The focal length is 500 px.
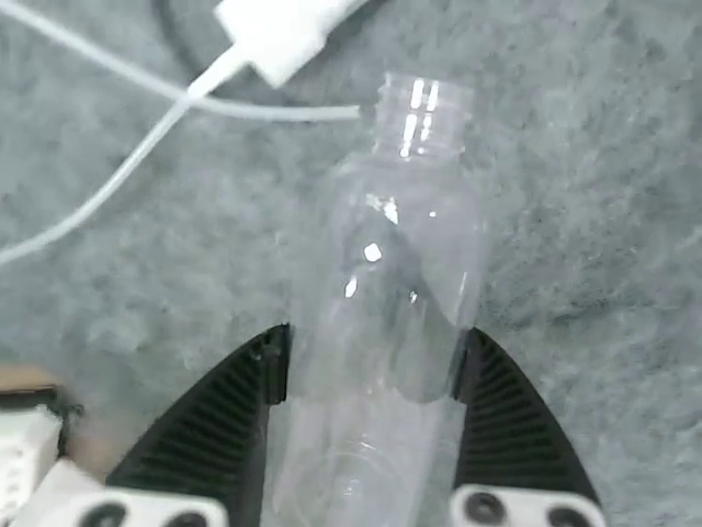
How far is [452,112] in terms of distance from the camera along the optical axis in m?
0.141

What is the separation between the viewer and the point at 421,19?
0.132 meters

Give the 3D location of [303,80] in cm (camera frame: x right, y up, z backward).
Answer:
(-1.2, 5.0, -13.8)

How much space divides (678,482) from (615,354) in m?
0.074

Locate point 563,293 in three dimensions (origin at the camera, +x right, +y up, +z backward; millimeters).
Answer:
(72, -10, -166)

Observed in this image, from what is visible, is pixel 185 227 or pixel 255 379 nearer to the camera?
pixel 255 379

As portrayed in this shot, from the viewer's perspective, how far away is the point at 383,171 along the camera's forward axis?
136 millimetres

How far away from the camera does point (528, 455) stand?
0.295ft

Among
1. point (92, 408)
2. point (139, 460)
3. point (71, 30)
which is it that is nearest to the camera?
point (139, 460)

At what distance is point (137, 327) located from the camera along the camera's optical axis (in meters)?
0.168

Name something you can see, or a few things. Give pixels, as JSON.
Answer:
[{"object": "clear bottle", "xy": [388, 296]}]

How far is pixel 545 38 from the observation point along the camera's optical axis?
134 mm

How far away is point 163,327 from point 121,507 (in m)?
0.101

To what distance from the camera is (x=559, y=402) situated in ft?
0.603

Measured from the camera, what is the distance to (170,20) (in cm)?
13.2

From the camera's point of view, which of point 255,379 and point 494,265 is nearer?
point 255,379

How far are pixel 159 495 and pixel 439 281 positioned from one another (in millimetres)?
91

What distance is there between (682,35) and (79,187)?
0.174 metres
